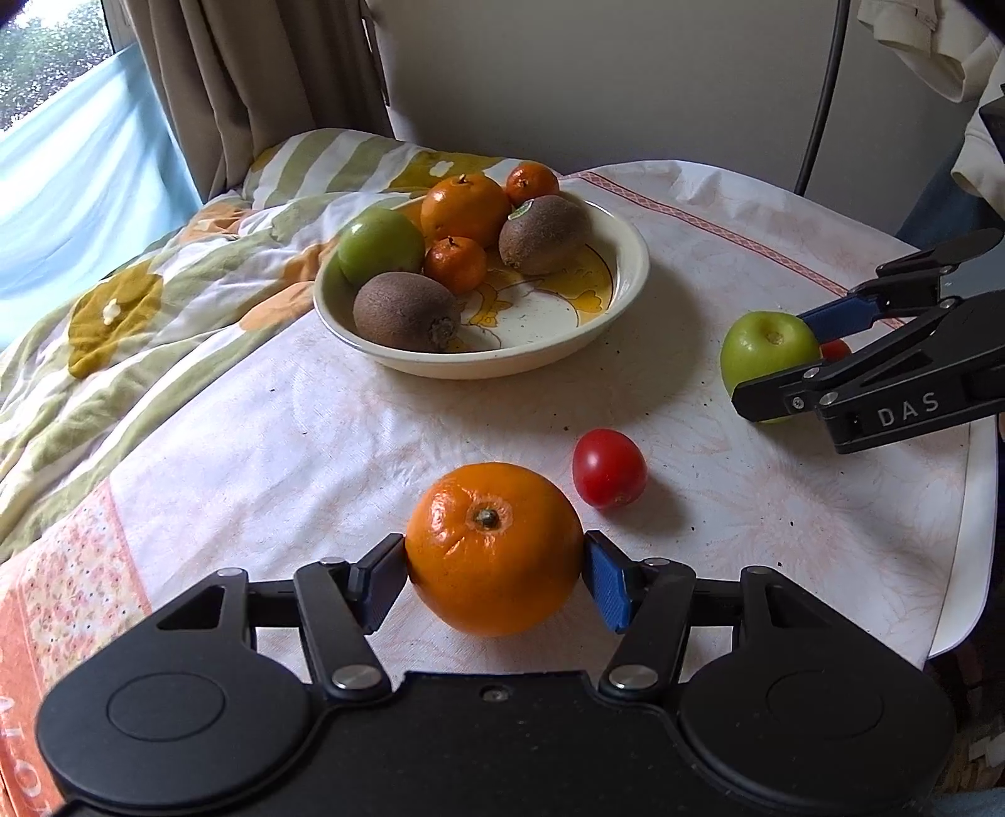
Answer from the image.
Q: Which one's nearer, the small red fruit at <608, 464> or the bowl at <521, 322>?
A: The small red fruit
Q: What's the actual width across the small red fruit at <608, 464>, in mm?
A: Approx. 29 mm
